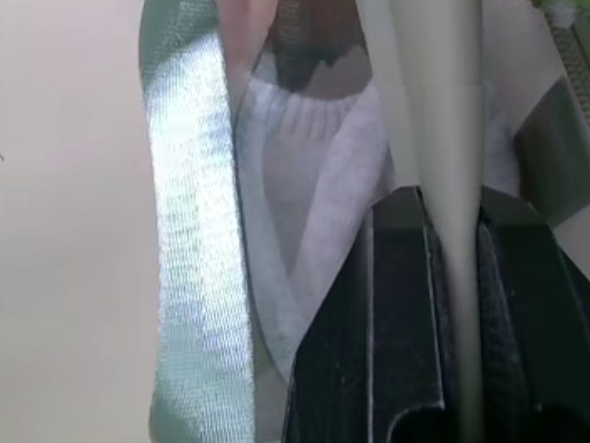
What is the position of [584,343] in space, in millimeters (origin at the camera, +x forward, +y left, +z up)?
(62, -28, -12)

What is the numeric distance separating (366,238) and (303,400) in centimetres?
2.1

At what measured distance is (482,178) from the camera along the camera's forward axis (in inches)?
3.07

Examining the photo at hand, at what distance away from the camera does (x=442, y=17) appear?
0.078 metres

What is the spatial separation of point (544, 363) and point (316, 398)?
21 mm

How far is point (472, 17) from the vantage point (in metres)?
0.079

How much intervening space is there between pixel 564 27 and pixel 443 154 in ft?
0.109

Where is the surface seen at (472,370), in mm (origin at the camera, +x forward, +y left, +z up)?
(69, -19, -16)

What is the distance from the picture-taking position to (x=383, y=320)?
6.5 cm

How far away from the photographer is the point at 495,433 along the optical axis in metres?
0.065

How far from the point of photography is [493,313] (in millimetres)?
67

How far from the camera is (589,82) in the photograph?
0.096 m

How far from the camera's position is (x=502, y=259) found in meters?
0.069

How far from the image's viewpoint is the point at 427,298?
0.219 ft

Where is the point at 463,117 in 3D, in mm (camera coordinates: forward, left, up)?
(77, -20, 12)
